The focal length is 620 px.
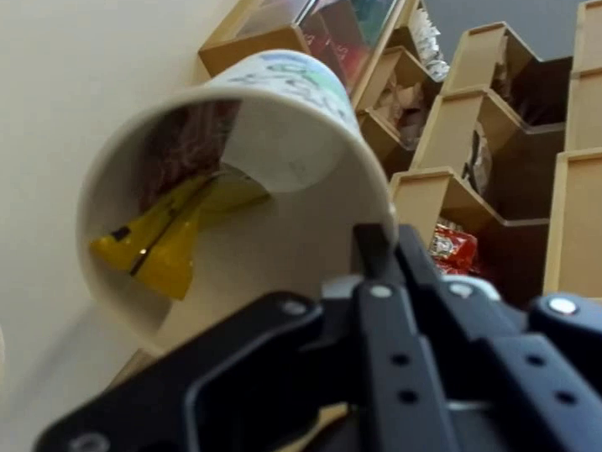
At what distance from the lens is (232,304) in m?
0.192

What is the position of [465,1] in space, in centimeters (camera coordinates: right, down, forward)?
(70.1, -96.3, 263.3)

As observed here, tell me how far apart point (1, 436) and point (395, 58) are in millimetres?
646

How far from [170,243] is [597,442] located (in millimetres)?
130

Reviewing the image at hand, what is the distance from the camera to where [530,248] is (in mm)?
526

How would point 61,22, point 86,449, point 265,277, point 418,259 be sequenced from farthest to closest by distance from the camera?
point 61,22 → point 265,277 → point 418,259 → point 86,449

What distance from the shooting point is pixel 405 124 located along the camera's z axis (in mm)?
822

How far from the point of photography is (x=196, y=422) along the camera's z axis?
0.309 ft

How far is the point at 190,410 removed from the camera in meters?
0.093

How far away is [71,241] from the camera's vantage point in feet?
1.286

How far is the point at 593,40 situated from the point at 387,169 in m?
0.251

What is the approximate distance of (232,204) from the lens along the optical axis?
0.207 m

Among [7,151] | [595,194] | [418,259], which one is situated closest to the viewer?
[418,259]

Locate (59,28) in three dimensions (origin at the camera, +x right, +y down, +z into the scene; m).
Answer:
(-0.158, -0.129, 0.390)

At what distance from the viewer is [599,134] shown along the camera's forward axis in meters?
0.491

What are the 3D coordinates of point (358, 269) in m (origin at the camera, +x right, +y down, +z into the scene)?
(0.014, 0.010, 0.149)

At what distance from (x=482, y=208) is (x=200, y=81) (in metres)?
0.260

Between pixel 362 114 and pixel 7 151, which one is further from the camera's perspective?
pixel 362 114

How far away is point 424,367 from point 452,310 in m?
0.028

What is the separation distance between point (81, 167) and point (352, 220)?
268 millimetres

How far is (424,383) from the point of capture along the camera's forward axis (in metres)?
0.093

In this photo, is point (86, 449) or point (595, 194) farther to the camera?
point (595, 194)
